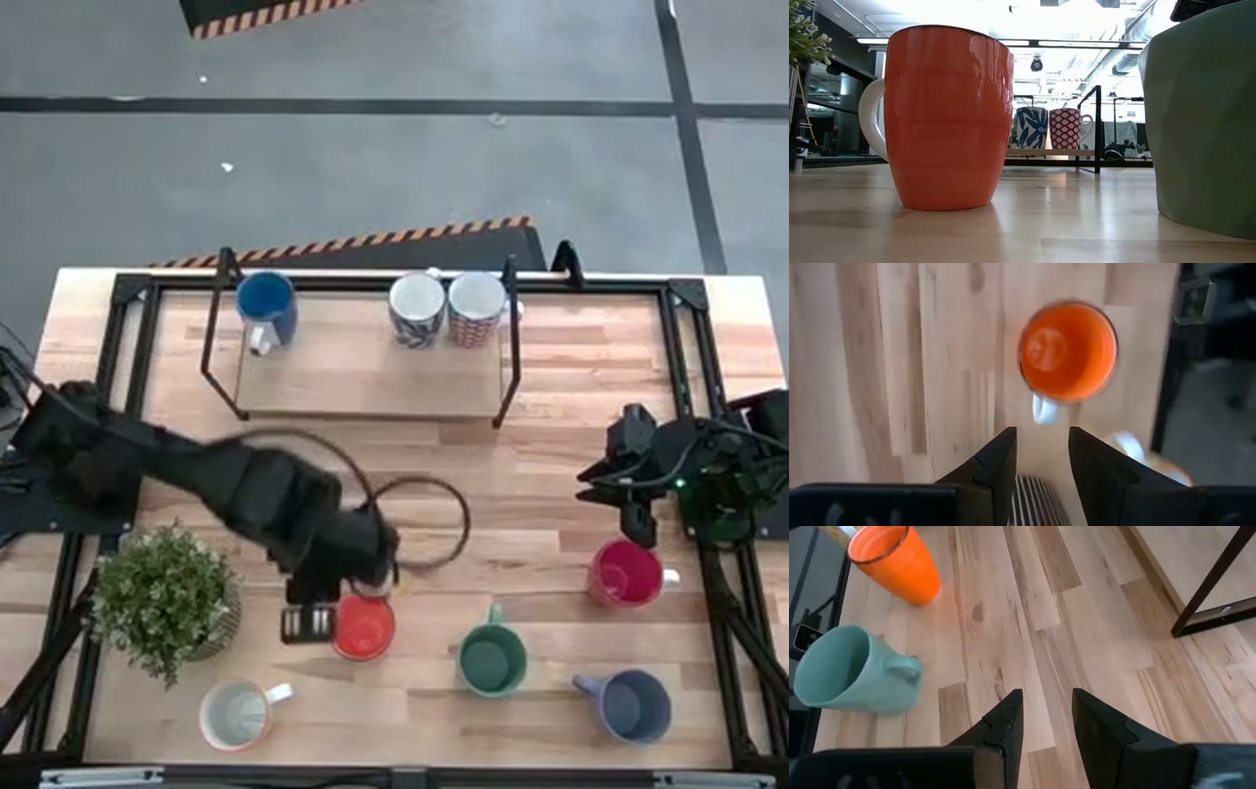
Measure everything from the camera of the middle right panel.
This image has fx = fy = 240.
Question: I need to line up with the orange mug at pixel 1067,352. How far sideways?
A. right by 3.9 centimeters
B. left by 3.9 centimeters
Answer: A. right by 3.9 centimeters

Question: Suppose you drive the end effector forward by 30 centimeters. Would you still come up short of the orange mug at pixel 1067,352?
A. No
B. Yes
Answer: A. No

